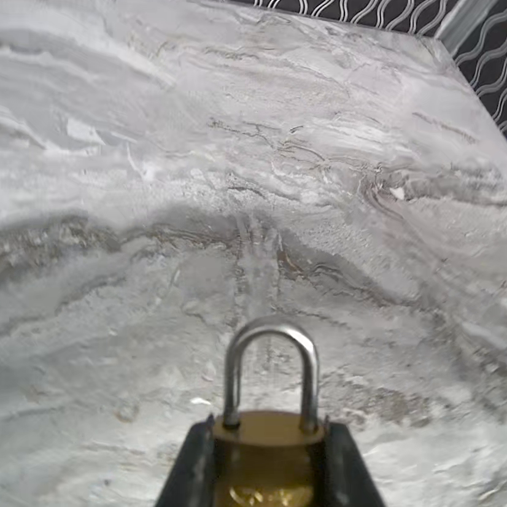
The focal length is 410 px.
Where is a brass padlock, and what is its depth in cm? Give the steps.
Position in the image: (269, 446)
Edge pixels: (213, 433), (325, 433)
Size in pixels = 325 − 213 = 112 px
Physical size ≈ 2.3 cm
Depth = focal length × physical size ÷ size in pixels = 410 × 2.3 ÷ 112 = 8.4 cm
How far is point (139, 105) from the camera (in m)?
0.421
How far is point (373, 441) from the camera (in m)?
0.335
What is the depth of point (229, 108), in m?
0.468
